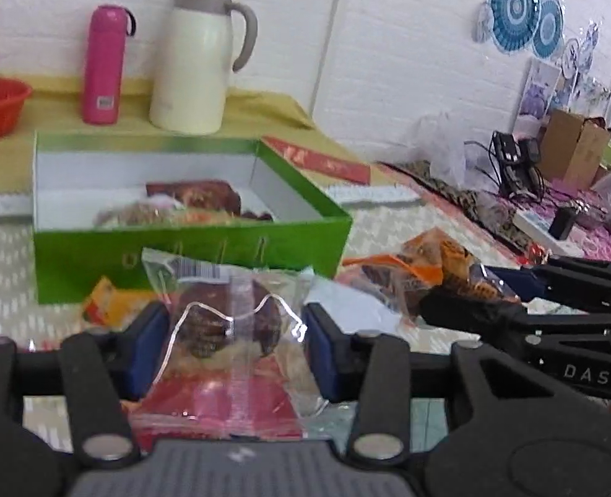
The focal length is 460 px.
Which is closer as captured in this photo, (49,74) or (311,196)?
(311,196)

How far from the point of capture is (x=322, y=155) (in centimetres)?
79.8

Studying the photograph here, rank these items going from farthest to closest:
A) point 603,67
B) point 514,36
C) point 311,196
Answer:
point 603,67
point 514,36
point 311,196

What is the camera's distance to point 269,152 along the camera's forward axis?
554 mm

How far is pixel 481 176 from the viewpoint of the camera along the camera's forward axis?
1153 mm

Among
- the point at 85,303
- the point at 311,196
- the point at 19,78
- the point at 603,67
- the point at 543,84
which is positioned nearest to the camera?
the point at 85,303

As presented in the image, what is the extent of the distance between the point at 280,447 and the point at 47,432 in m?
0.236

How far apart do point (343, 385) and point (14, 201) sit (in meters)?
0.456

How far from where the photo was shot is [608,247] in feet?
3.476

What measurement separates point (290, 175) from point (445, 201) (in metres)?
0.576

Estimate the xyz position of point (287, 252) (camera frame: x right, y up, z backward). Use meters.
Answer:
(-0.016, -0.004, -0.407)

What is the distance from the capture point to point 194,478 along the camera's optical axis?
56mm

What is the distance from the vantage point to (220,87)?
740 mm

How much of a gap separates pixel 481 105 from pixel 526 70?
26.2cm

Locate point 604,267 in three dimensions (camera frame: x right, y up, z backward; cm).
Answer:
(18.9, -1.7, -24.6)

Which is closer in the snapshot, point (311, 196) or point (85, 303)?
point (85, 303)

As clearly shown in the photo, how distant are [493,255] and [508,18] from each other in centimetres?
97.6

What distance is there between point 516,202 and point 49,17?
3.724 ft

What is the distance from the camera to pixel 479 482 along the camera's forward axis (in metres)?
0.055

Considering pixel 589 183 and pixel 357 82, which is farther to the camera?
pixel 589 183

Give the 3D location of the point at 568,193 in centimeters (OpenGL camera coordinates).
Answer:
(88.1, 15.8, -134.8)

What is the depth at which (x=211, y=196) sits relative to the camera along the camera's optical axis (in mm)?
511

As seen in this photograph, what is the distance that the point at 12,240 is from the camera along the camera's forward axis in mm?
367
